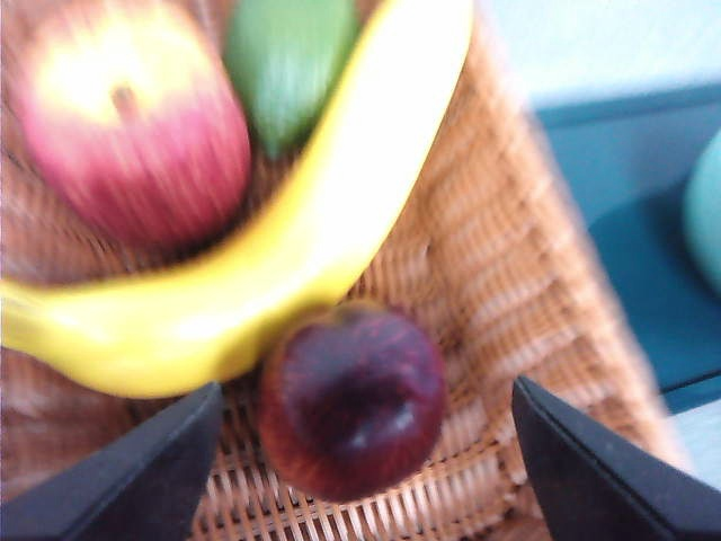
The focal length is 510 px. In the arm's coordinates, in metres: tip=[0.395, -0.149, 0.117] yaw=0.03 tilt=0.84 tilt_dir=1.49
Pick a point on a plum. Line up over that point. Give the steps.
Plum: pixel (350, 399)
Going straight down, the gripper lands at: (364, 411)
Gap right in the image ≈ -0.004 m
Gap up in the image ≈ 0.003 m
Image right, in the arm's axes = (cos(yaw), sin(yaw)) = (cos(0.03), sin(0.03)) = (1.000, 0.030)
Image up, in the arm's axes = (-sin(yaw), cos(yaw)) = (-0.030, 1.000)
Move = gap right × image right + gap up × image up = -0.004 × (1.000, 0.030) + 0.003 × (-0.030, 1.000) = (-0.004, 0.003) m
Goal = tip + move = (0.395, -0.149) + (-0.004, 0.003) = (0.391, -0.146) m
Distance to move = √((-0.004)² + 0.003²) = 0.005 m
Already lined up (within 0.02 m)? 0.005 < 0.02, so yes
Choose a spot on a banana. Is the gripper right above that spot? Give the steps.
Banana: pixel (304, 213)
Going straight down, the gripper lands at: (364, 411)
Gap right in the image ≈ -0.020 m
Gap up in the image ≈ 0.073 m
Image right, in the arm's axes = (cos(yaw), sin(yaw)) = (cos(0.03), sin(0.03)) = (1.000, 0.030)
Image up, in the arm's axes = (-sin(yaw), cos(yaw)) = (-0.030, 1.000)
Move = gap right × image right + gap up × image up = -0.020 × (1.000, 0.030) + 0.073 × (-0.030, 1.000) = (-0.022, 0.072) m
Goal = tip + move = (0.395, -0.149) + (-0.022, 0.072) = (0.373, -0.077) m
Distance to move = √((-0.022)² + 0.072²) = 0.075 m
Lined up (within 0.02 m)? 0.075 ≥ 0.02, so no
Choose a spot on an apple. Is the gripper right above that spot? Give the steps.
Apple: pixel (128, 124)
Going straight down, the gripper lands at: (364, 411)
Gap right in the image ≈ -0.075 m
Gap up in the image ≈ 0.084 m
Image right, in the arm's axes = (cos(yaw), sin(yaw)) = (cos(0.03), sin(0.03)) = (1.000, 0.030)
Image up, in the arm's axes = (-sin(yaw), cos(yaw)) = (-0.030, 1.000)
Move = gap right × image right + gap up × image up = -0.075 × (1.000, 0.030) + 0.084 × (-0.030, 1.000) = (-0.078, 0.082) m
Goal = tip + move = (0.395, -0.149) + (-0.078, 0.082) = (0.317, -0.067) m
Distance to move = √((-0.078)² + 0.082²) = 0.113 m
Lined up (within 0.02 m)? 0.113 ≥ 0.02, so no
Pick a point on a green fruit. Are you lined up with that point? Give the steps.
Green fruit: pixel (287, 61)
Going straight down, the gripper lands at: (364, 411)
Gap right in the image ≈ -0.029 m
Gap up in the image ≈ 0.134 m
Image right, in the arm's axes = (cos(yaw), sin(yaw)) = (cos(0.03), sin(0.03)) = (1.000, 0.030)
Image up, in the arm's axes = (-sin(yaw), cos(yaw)) = (-0.030, 1.000)
Move = gap right × image right + gap up × image up = -0.029 × (1.000, 0.030) + 0.134 × (-0.030, 1.000) = (-0.033, 0.133) m
Goal = tip + move = (0.395, -0.149) + (-0.033, 0.133) = (0.362, -0.016) m
Distance to move = √((-0.033)² + 0.133²) = 0.137 m
Lined up (within 0.02 m)? 0.137 ≥ 0.02, so no
